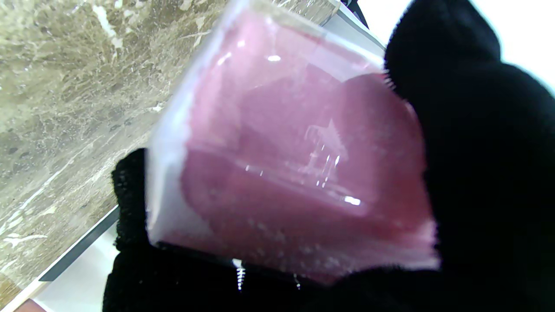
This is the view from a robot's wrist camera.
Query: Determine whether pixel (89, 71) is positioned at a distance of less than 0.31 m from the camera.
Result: Yes
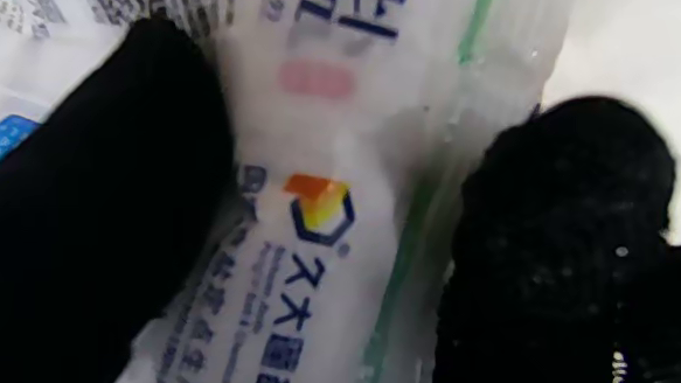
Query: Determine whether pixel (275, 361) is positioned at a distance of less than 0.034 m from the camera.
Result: No
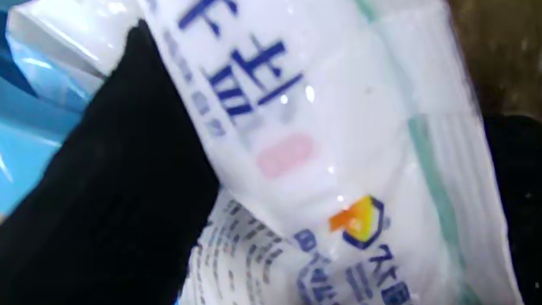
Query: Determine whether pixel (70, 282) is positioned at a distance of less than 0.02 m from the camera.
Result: No
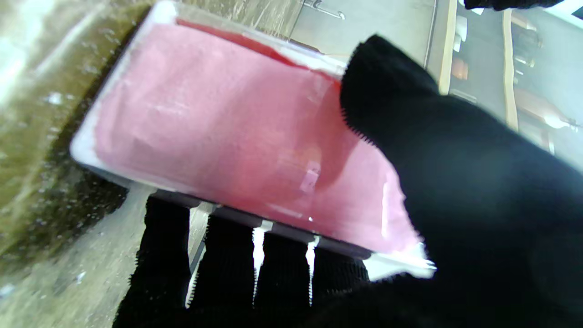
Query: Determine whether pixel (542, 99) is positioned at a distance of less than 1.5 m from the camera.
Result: Yes
